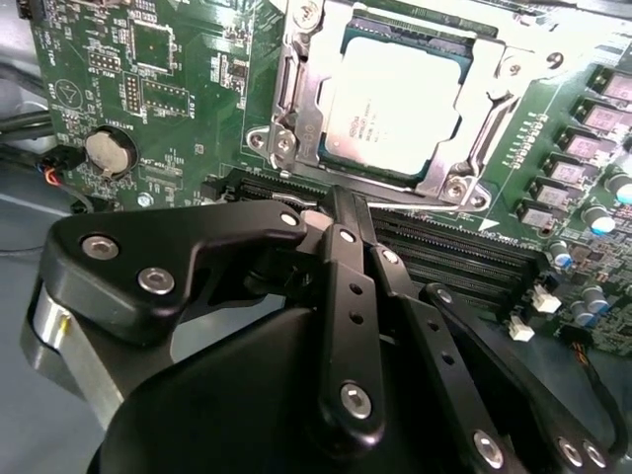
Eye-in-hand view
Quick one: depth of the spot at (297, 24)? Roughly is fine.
around 130 mm

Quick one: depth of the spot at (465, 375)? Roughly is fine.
around 84 mm

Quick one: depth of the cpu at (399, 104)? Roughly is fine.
around 137 mm

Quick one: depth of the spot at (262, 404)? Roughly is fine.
around 66 mm

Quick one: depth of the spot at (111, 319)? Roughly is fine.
around 69 mm

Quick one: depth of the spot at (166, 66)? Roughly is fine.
around 153 mm

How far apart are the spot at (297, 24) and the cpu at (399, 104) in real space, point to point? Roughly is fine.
around 44 mm

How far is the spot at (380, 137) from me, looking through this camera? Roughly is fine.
around 145 mm

